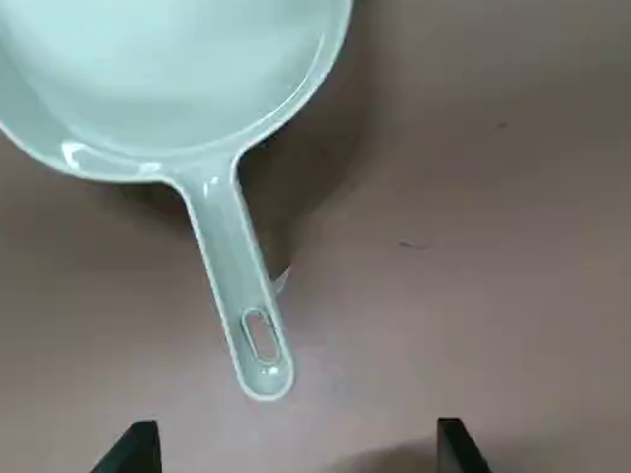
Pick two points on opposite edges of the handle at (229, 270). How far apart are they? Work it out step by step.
Real size: about 14.6 cm
Opposite edges: (200, 158), (264, 401)
Size in pixels = sqrt((264 - 200)^2 + (401 - 158)^2) = 251 px
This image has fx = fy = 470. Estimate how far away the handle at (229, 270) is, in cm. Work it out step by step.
Depth = focal length * real size / size in pixels = 470 * 14.6 / 251 = 27.3 cm
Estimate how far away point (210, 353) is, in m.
0.335
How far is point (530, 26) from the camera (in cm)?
29.0
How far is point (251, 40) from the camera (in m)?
0.285
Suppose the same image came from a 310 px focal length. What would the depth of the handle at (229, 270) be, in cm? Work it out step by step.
Depth = focal length * real size / size in pixels = 310 * 14.6 / 251 = 18.0 cm
